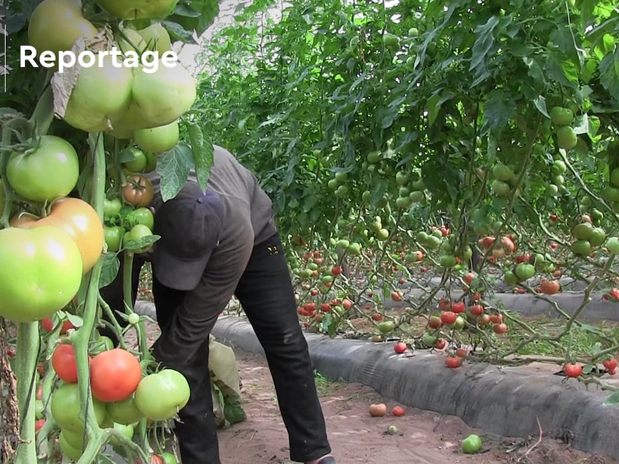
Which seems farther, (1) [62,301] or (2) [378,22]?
(2) [378,22]

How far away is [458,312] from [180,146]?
2.63m

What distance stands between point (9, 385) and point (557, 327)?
517cm

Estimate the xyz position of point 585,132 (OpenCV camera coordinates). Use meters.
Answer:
(0.99, -0.36, 2.15)

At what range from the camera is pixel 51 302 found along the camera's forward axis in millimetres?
568

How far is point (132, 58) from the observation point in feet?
2.45

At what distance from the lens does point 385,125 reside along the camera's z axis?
2541 millimetres

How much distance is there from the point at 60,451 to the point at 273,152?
11.1 feet

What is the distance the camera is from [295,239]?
16.7 ft

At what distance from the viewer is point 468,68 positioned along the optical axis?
2.29m

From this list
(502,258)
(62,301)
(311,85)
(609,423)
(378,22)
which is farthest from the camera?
(502,258)

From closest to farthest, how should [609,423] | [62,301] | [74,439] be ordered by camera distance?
[62,301] < [74,439] < [609,423]

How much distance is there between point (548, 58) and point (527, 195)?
116 centimetres

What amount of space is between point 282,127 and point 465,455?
92.4 inches

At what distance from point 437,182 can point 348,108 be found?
0.56 meters

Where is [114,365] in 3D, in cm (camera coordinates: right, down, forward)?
(-29, 20, 87)

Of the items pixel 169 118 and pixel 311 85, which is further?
pixel 311 85

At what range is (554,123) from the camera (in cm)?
213

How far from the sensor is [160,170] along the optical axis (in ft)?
3.28

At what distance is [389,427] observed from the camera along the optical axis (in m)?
3.11

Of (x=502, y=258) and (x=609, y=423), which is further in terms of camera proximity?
(x=502, y=258)

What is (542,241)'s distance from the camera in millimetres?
4061

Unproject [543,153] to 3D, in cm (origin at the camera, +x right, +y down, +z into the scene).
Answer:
(104, -35, 267)
